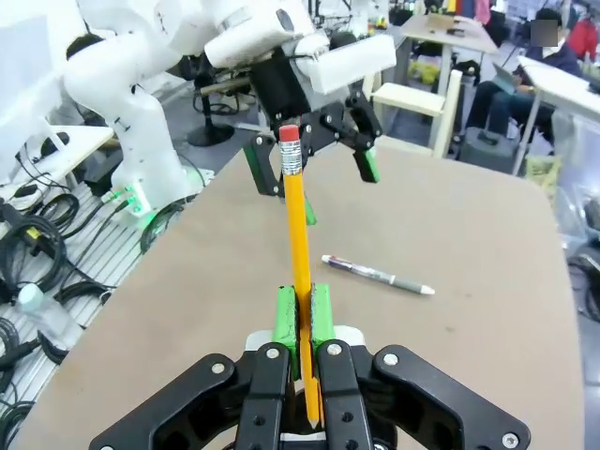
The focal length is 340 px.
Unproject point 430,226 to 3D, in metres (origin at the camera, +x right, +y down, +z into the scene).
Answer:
(0.185, -0.010, 0.463)

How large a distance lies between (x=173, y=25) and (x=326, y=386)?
13.68 inches

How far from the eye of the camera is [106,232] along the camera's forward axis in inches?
26.62

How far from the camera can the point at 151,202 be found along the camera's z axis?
69.3 centimetres

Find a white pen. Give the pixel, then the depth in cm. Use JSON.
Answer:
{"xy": [375, 274], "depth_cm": 39.4}

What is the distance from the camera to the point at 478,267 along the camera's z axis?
1.317 ft

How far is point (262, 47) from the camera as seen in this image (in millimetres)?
239

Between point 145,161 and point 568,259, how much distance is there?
193.8cm

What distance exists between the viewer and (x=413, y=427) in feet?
0.286

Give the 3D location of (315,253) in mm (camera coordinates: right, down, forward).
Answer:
(18, 26, 433)

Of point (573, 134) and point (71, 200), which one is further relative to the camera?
point (573, 134)

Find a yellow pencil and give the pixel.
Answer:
(298, 235)

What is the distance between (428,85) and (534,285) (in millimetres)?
3313

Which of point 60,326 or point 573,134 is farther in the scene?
point 573,134

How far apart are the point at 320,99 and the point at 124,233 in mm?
578

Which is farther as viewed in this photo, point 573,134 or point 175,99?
point 175,99

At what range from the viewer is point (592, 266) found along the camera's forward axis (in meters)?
1.336

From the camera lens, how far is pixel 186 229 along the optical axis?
0.477 meters

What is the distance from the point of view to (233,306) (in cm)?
38.0
